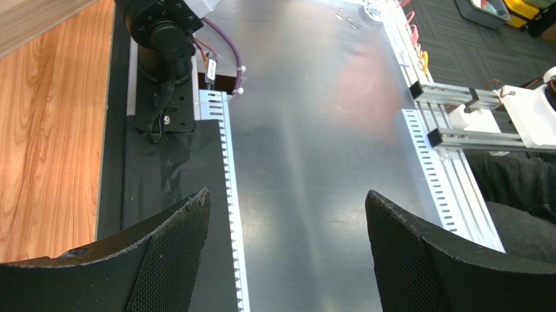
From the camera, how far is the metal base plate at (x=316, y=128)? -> ~48.6 centimeters
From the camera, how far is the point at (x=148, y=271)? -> ~8.4 centimeters
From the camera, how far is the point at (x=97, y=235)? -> ~32.3 centimeters
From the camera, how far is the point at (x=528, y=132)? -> ~64.0 centimeters
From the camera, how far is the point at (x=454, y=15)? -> ~274.4 centimeters
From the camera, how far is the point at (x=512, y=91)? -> ~68.1 centimeters
